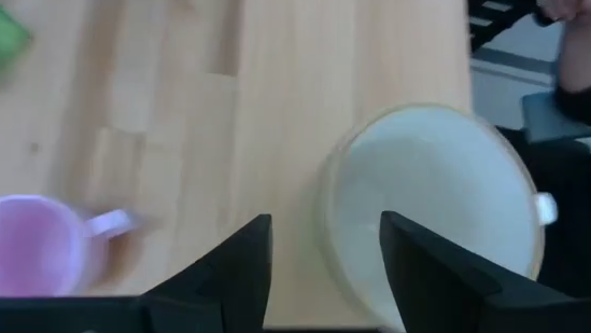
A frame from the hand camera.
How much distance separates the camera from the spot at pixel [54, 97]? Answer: approx. 0.356 m
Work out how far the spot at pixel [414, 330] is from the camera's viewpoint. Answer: approx. 0.084 m
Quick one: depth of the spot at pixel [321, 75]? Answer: approx. 0.268 m
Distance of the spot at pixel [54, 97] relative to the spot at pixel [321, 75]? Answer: approx. 0.283 m
